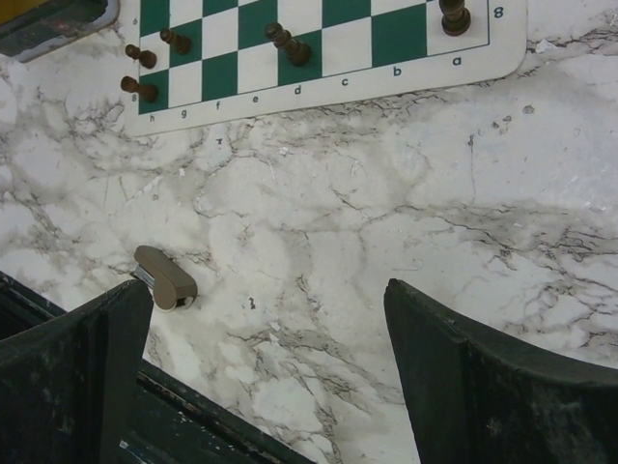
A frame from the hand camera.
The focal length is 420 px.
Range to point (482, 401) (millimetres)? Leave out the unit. 80
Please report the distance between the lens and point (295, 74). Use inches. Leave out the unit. 12.6
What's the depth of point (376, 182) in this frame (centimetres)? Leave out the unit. 29.5
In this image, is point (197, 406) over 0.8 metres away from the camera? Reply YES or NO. NO
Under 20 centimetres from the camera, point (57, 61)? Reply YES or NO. NO
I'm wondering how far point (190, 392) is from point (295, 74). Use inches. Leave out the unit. 10.9
